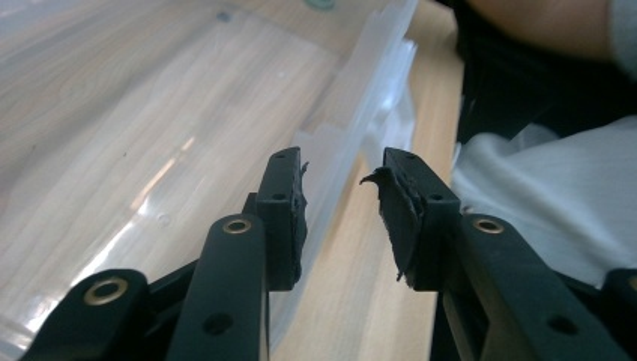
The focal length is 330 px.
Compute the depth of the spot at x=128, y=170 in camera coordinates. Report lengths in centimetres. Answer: around 19.6 centimetres
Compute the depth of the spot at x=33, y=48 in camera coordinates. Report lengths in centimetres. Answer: around 22.9 centimetres
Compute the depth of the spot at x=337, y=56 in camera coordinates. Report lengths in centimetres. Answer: around 32.6 centimetres
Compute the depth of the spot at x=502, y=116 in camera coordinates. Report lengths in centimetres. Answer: around 39.5 centimetres
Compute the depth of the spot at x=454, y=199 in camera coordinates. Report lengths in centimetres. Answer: around 8.0 centimetres
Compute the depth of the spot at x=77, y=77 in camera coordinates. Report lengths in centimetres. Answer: around 22.5 centimetres
